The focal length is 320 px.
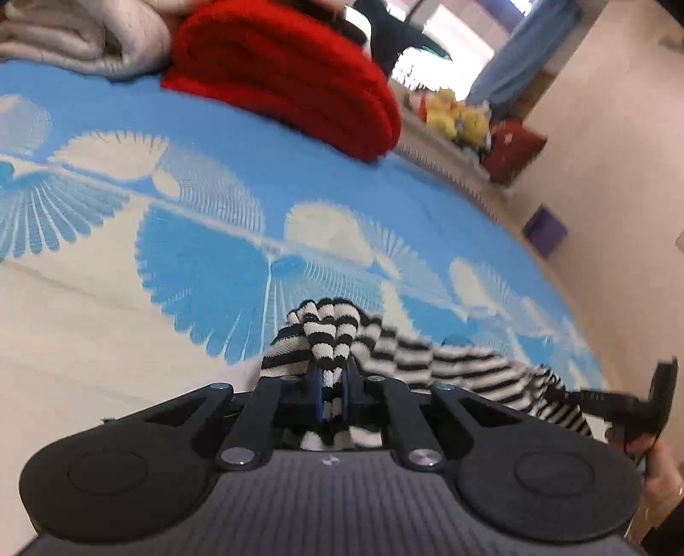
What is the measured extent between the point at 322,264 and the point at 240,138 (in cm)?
30.4

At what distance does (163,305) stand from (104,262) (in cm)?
6.4

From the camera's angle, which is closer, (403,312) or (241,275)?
(241,275)

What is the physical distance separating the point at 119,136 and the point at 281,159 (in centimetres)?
27.5

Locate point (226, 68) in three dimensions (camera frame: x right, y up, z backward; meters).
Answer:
(-0.221, 0.448, -0.508)

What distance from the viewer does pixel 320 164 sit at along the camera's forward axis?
22.92 inches

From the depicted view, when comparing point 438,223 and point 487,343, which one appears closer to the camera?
point 487,343

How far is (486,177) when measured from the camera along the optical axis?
138.0 centimetres

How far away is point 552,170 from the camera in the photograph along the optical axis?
1288mm

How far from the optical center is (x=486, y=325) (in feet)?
1.549

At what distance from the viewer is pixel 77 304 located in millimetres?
167

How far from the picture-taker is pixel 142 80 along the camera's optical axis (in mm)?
468

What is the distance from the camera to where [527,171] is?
1.381 metres

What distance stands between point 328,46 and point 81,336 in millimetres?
637

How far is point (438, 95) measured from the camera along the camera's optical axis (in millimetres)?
1261

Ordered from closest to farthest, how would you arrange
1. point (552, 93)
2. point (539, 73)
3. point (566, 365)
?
point (566, 365)
point (552, 93)
point (539, 73)

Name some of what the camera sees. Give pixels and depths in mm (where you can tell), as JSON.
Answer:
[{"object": "folded red knit", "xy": [290, 73], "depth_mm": 536}, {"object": "black-and-white striped garment", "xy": [426, 359]}, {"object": "blue-and-cream bedspread", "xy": [192, 265], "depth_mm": 253}]

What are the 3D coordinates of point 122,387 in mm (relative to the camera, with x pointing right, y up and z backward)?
(-129, -61, -155)
